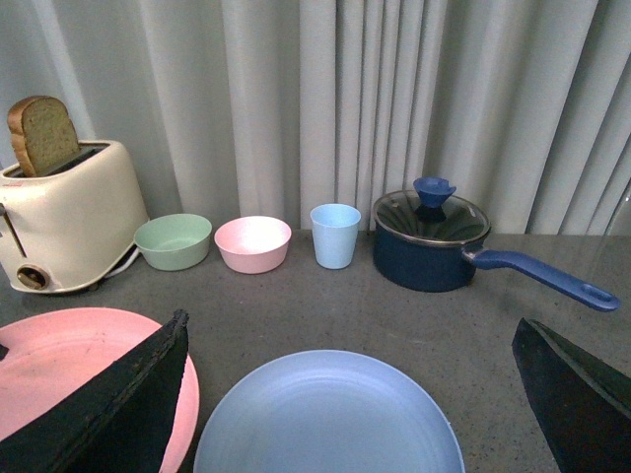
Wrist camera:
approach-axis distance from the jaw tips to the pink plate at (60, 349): 9.1 inches
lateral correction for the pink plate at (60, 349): left by 11.3 inches
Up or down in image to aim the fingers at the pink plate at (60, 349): down
